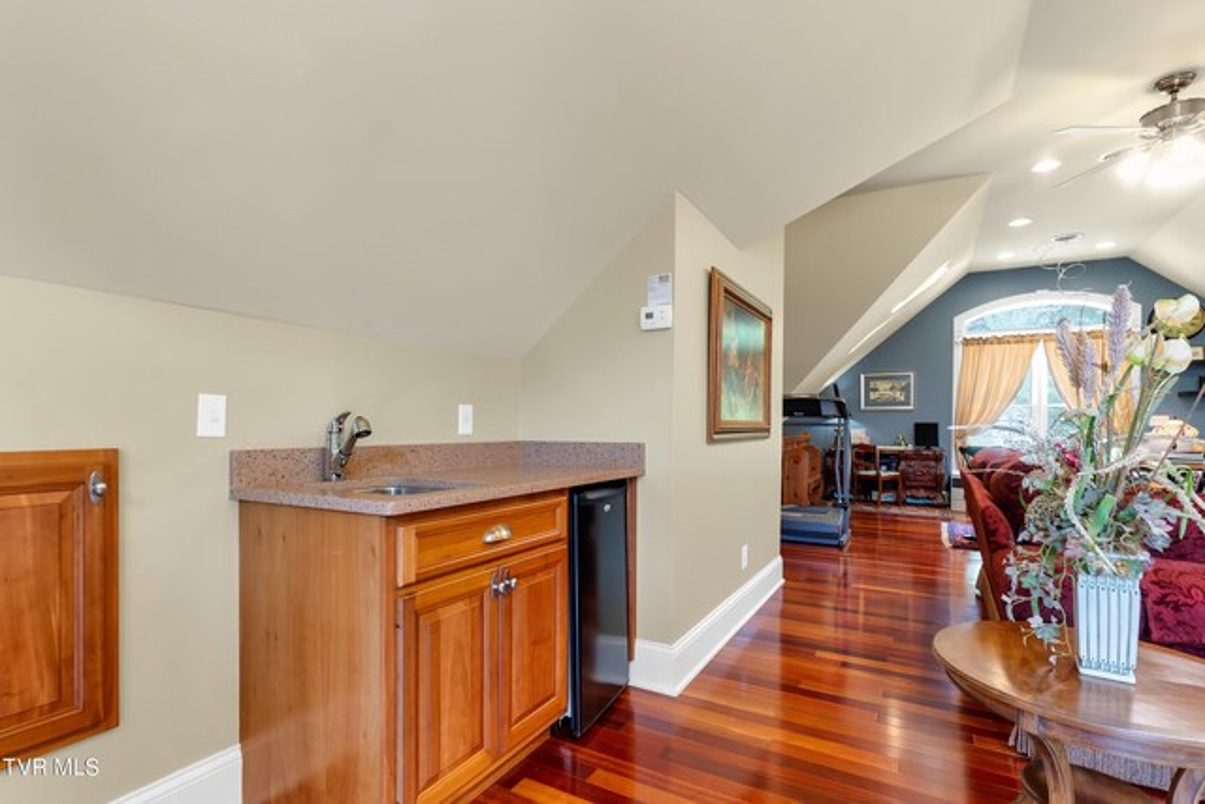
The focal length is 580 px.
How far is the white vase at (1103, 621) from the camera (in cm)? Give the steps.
Endpoints: (1109, 574), (1101, 679)
True size: about 23.0 cm
Size in pixels = sqrt((1109 - 1101)^2 + (679 - 574)^2) = 105 px
Distance = focal length * true size / size in pixels = 580 * 23.0 / 105 = 127.0 cm
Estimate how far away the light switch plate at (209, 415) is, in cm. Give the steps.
Endpoints: (211, 393), (211, 438)
True size: about 12.1 cm
Size in pixels = 438 - 393 = 45 px
Distance = focal length * true size / size in pixels = 580 * 12.1 / 45 = 156.0 cm
